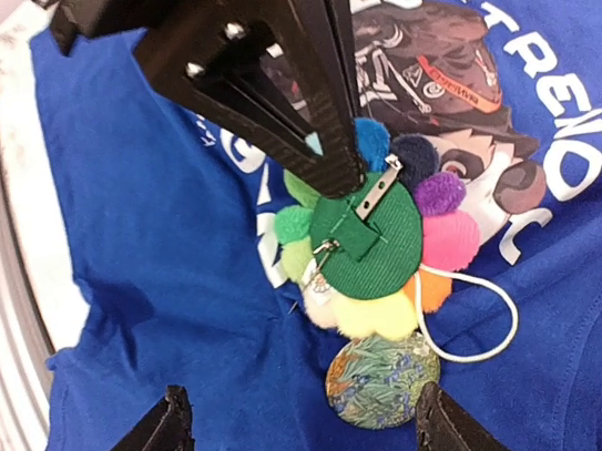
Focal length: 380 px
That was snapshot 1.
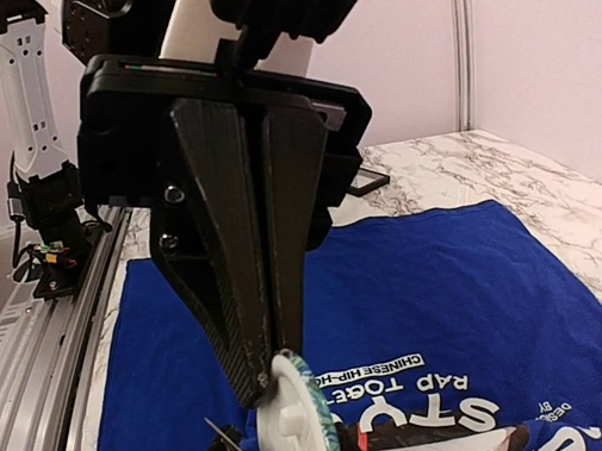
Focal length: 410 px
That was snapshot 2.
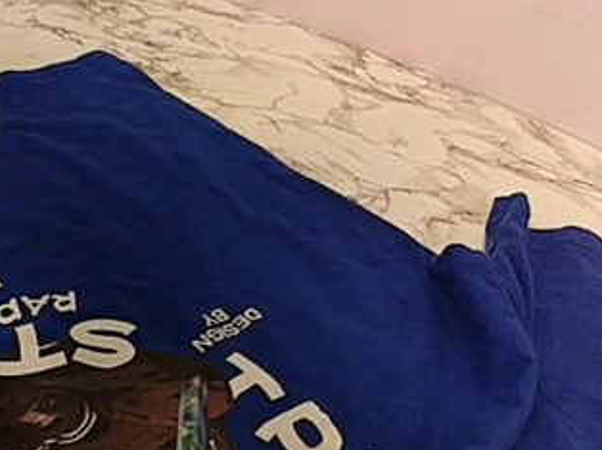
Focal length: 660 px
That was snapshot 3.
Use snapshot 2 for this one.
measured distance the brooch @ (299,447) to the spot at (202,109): 3.4 inches
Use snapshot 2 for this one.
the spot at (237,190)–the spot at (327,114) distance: 2.3 inches
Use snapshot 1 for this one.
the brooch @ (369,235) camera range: 4.6 inches
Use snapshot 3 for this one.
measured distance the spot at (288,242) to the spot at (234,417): 4.6 inches
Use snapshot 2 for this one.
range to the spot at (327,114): 5.5 inches
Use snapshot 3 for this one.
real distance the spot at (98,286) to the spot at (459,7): 16.0 inches
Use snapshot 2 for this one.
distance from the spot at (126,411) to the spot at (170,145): 9.5 inches
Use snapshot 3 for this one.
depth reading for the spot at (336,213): 14.2 inches
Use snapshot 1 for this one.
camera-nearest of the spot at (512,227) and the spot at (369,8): the spot at (512,227)
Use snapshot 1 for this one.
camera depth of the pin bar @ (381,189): 4.6 inches
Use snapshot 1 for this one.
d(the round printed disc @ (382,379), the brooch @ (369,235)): 2.1 inches
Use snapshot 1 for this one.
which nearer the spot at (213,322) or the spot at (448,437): the spot at (448,437)
